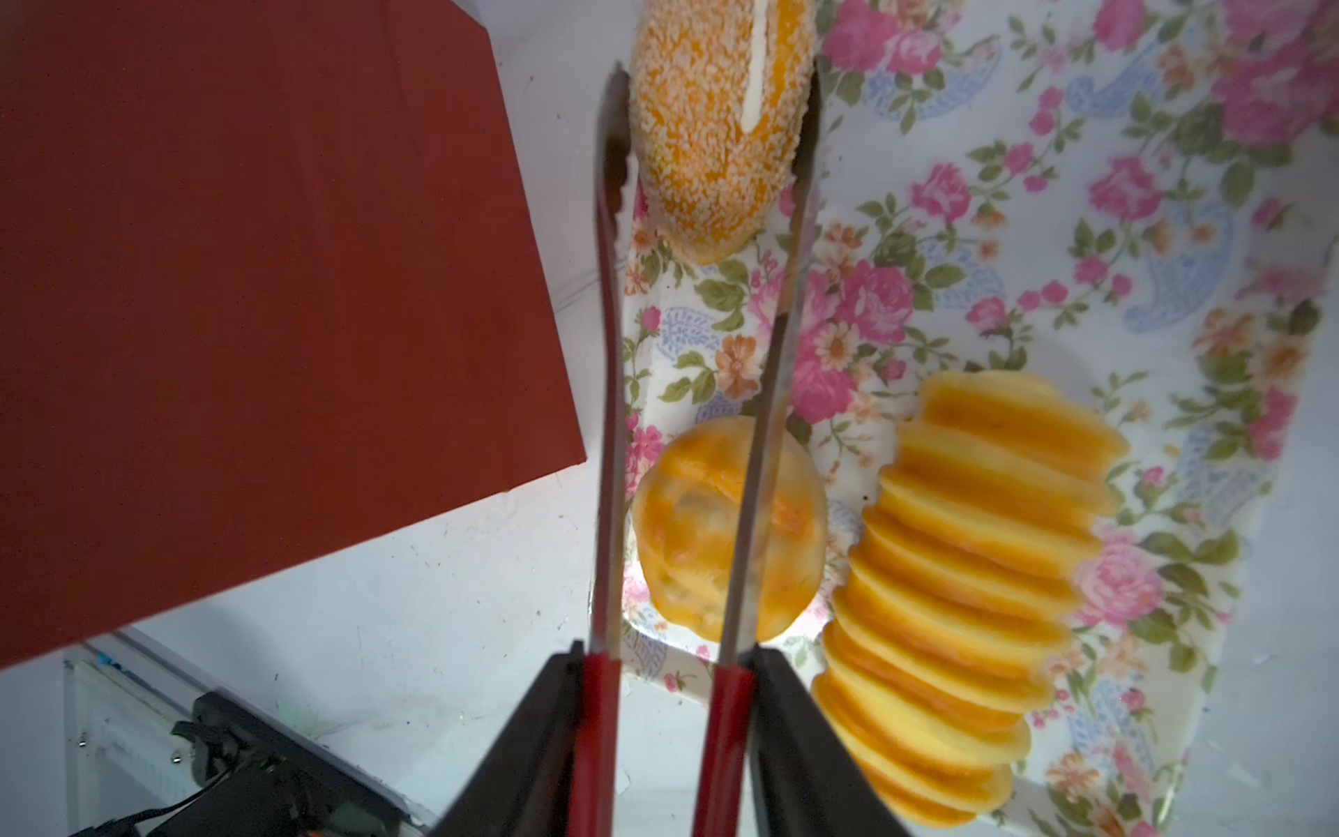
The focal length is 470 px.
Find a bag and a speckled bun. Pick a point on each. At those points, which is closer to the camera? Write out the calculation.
Bag: at (252, 289), depth ≈ 10.9 cm
Speckled bun: at (717, 130), depth ≈ 15.1 cm
Depths: 10.9 < 15.1
Answer: bag
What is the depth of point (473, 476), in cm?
15.8
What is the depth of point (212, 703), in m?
0.351
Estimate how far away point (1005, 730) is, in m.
0.148
